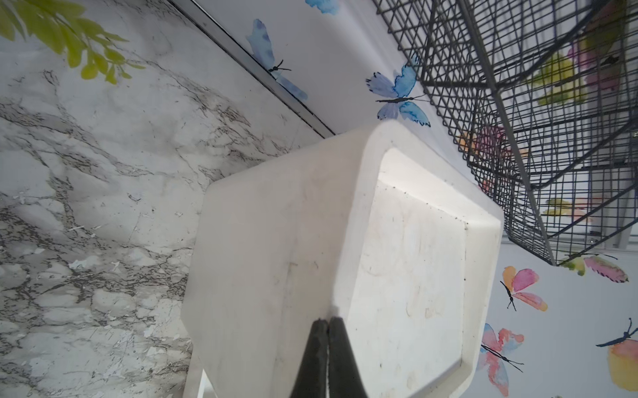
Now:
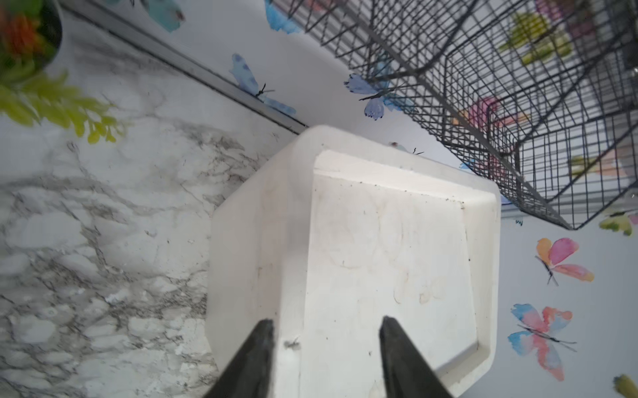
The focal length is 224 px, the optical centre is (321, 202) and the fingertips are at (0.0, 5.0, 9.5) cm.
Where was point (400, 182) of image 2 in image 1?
[430, 191]
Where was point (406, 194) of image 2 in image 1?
[427, 207]
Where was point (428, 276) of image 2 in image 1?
[434, 291]
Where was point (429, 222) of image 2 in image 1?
[441, 238]
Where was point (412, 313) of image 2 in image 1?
[419, 327]
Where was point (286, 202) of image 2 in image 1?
[348, 198]
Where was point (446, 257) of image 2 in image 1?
[451, 274]
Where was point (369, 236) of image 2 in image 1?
[394, 245]
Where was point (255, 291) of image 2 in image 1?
[282, 287]
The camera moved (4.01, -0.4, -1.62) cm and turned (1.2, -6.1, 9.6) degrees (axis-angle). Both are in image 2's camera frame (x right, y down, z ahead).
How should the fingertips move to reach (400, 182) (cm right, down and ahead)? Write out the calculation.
Match in image 1: (430, 191)
Lens distortion: small
Without the rotation = (430, 191) rotated by (-1.2, 6.1, -9.6) degrees = (458, 174)
Shift in x = 458 - 400 = 58 px
Pixels from centre = 458 - 321 = 137 px
Depth = (focal length * move right - pixels from centre * move ahead) / shift = (224 * 4.01 - 137 * (-1.62)) / 58 = (898.24 - (-221.94)) / 58 = 1120.18 / 58 = 19.3 cm
Right of the camera = (x - centre x) * depth / focal length = (400 - 321) * 19.3 / 224 = 6.8 cm
Down from the camera = (y - centre y) * depth / focal length = (182 - 202) * 19.3 / 224 = -1.7 cm
From the fingertips = (right, down, depth) - fingertips = (6.8, -1.7, 19.3) - (0.0, 5.0, 9.5) = (6.8, -6.7, 9.8) cm
Would closing now pinch that exact spot? no
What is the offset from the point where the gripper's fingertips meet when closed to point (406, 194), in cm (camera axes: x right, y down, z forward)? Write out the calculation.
Match in image 1: (427, 207)
Lens distortion: small
Without the rotation = (427, 207) rotated by (-1.2, 6.1, -9.6) degrees = (457, 191)
Shift in x = 457 - 406 = 51 px
Pixels from centre = 457 - 321 = 136 px
Depth = (focal length * move right - pixels from centre * move ahead) / shift = (224 * 4.01 - 136 * (-1.62)) / 51 = (898.24 - (-220.32)) / 51 = 1118.56 / 51 = 21.9 cm
Right of the camera = (x - centre x) * depth / focal length = (406 - 321) * 21.9 / 224 = 8.3 cm
Down from the camera = (y - centre y) * depth / focal length = (194 - 202) * 21.9 / 224 = -0.8 cm
From the fingertips = (right, down, depth) - fingertips = (8.3, -0.8, 21.9) - (0.0, 5.0, 9.5) = (8.3, -5.8, 12.4) cm
Would closing now pinch that exact spot? no
